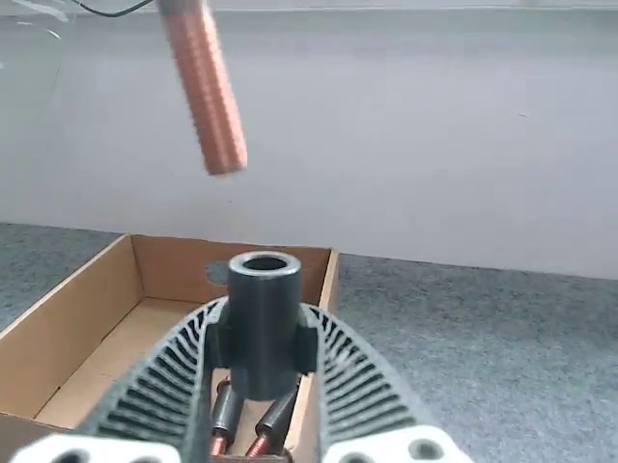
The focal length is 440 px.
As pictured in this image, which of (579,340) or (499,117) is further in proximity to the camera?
(499,117)

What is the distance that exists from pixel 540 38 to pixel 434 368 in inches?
10.67

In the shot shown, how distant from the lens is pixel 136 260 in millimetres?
392

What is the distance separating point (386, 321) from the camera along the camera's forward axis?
14.55 inches

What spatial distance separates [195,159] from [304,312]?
1.243ft

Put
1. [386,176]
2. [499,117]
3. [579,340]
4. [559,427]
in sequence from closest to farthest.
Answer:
[559,427] < [579,340] < [499,117] < [386,176]

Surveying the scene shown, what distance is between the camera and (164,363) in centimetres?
9.6

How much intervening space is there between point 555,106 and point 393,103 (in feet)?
0.437

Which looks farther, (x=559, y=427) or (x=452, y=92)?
(x=452, y=92)

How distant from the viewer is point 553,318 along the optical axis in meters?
0.369

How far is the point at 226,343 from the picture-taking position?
114mm

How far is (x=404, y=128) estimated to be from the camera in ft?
1.329

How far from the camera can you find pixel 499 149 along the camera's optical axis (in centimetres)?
39.4

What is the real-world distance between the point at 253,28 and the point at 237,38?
18mm

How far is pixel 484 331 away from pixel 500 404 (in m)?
0.076

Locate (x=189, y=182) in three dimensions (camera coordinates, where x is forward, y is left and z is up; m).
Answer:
(0.483, 0.124, 0.046)

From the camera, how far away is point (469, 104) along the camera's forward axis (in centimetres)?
38.3

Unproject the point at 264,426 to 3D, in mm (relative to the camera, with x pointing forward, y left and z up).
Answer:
(256, 22, -118)

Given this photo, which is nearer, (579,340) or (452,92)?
(579,340)

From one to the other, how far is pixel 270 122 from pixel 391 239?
17.2 cm

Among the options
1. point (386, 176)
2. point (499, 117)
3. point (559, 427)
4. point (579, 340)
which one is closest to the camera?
point (559, 427)

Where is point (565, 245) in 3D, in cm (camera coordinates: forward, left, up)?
(41.6, -24.9, -2.0)

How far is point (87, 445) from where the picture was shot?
7.1 centimetres
